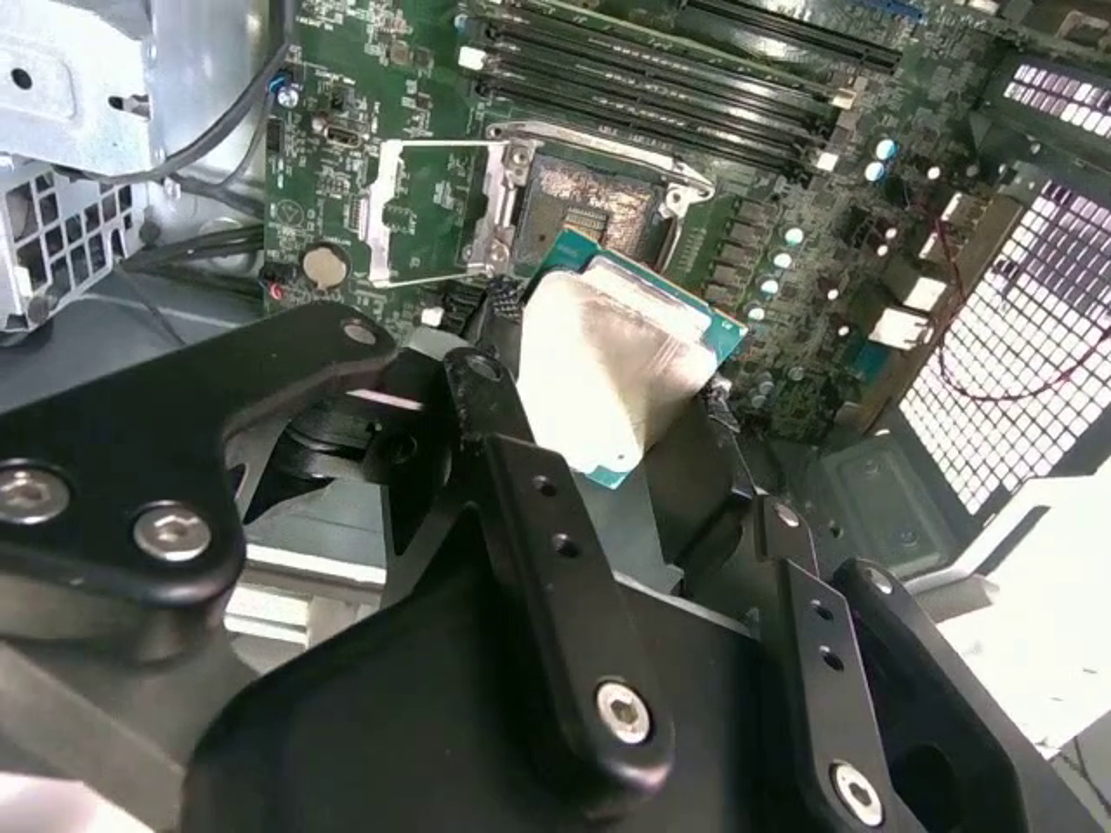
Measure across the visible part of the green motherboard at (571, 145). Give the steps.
True size: about 29.3 cm
Edge pixels: (293, 76), (959, 243)
Apparent size = sqrt((959 - 293)^2 + (243 - 76)^2) = 687 px
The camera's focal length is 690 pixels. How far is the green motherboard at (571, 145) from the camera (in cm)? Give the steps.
Depth = focal length * true size / apparent size = 690 * 29.3 / 687 = 29.4 cm
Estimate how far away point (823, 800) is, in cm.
6.3
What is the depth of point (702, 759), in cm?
6.9
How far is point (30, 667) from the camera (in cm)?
5.4
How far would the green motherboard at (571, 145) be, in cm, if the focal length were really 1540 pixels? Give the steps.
Depth = focal length * true size / apparent size = 1540 * 29.3 / 687 = 65.7 cm
